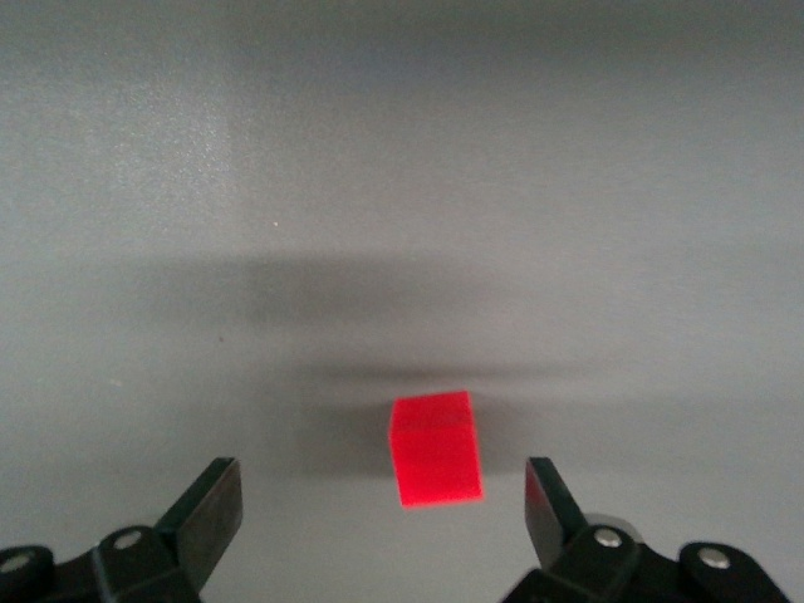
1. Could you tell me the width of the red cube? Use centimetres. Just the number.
3.5
